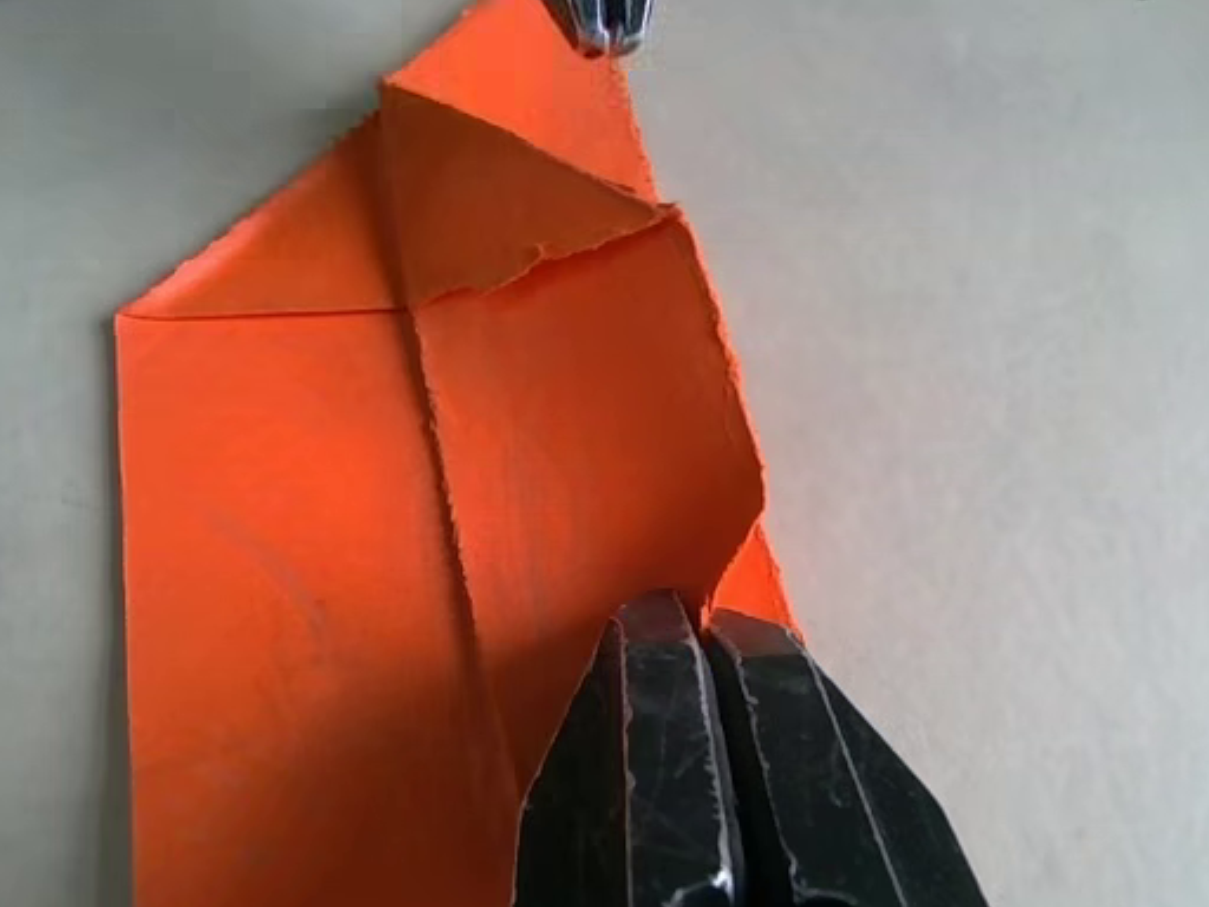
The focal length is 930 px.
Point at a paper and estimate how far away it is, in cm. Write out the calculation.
Location: (430, 407)
Endpoints: (126, 557), (741, 409)
Span in pixels = √((741 − 126)² + (557 − 409)²) = 633 px
Physical span ≈ 7.2 cm
Distance = focal length × physical span / span in pixels = 930 × 7.2 / 633 = 10.6 cm
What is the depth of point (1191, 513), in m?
0.132
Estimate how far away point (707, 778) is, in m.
0.066
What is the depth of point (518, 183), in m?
0.123
